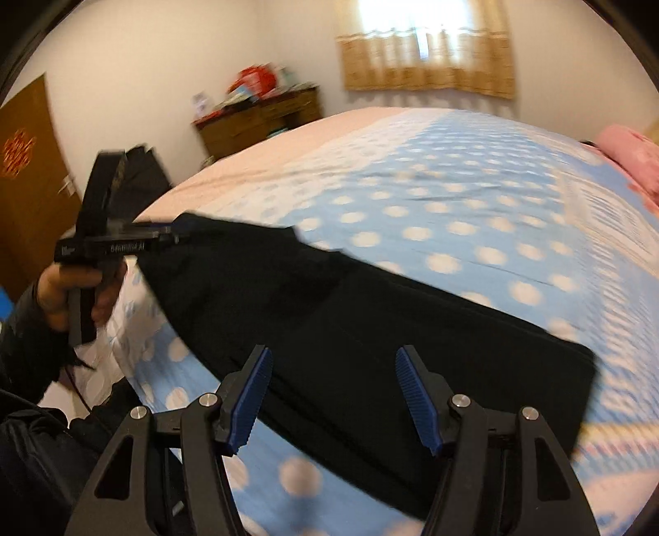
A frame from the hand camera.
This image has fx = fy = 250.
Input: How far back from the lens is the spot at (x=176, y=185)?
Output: 184.4 cm
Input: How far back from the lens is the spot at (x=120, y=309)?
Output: 28.1 cm
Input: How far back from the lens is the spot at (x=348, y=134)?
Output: 68.6 cm
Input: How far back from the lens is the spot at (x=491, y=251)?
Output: 22.8 cm
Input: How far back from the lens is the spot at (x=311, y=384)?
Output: 16.8 cm
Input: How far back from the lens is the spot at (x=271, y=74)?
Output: 184.6 cm
